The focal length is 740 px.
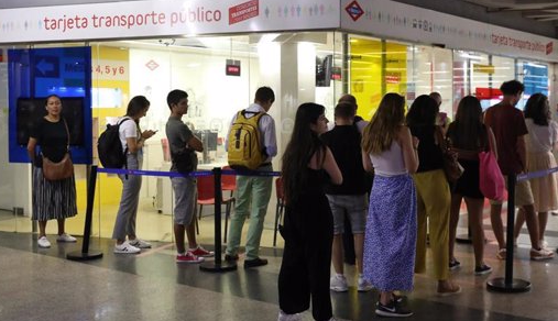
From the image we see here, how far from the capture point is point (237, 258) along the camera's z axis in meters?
7.35

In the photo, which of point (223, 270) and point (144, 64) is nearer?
point (223, 270)

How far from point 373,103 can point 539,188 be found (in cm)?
241

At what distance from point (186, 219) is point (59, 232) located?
6.99 ft

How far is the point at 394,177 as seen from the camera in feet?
17.2

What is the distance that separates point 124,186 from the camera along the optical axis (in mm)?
8007

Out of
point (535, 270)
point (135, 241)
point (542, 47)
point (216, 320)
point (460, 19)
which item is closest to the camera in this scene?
point (216, 320)

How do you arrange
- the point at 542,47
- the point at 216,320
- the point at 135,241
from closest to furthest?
the point at 216,320 → the point at 135,241 → the point at 542,47

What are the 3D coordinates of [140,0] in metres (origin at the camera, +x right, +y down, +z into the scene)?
(-1.61, -1.86, 8.58)

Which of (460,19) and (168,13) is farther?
(460,19)

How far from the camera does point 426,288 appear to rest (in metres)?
6.28

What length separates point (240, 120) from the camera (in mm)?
6854

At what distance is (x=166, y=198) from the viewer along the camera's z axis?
10338 mm

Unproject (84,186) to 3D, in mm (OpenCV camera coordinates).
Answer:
(-2523, 335, 9587)

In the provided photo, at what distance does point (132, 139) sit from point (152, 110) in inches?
87.8

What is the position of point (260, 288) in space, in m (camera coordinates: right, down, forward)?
(-0.16, 1.09, 6.29)

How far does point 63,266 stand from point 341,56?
371 centimetres

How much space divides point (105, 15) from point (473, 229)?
16.2 feet

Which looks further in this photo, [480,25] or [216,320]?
[480,25]

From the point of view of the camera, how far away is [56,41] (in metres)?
8.95

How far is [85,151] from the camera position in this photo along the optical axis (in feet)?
29.3

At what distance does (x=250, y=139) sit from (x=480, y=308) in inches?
99.2

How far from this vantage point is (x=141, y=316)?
5.47m
